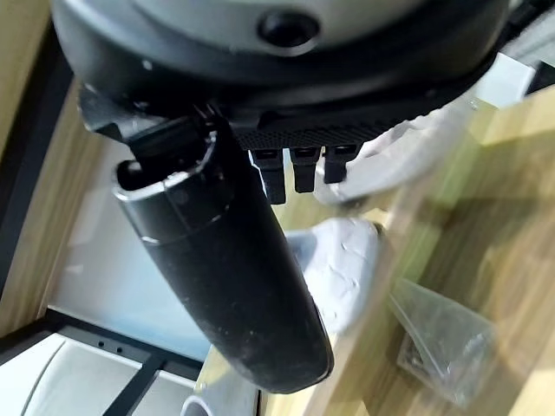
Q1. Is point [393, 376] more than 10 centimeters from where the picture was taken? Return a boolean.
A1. true

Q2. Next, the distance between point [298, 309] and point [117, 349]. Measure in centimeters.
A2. About 73.0 centimeters.

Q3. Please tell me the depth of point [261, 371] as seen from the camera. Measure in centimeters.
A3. Approximately 8.5 centimeters.

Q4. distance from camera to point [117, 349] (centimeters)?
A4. Close to 62.4 centimeters.

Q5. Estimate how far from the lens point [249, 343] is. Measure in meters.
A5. Around 0.078 meters.

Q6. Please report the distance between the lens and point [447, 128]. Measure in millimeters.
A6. Roughly 152 millimeters.

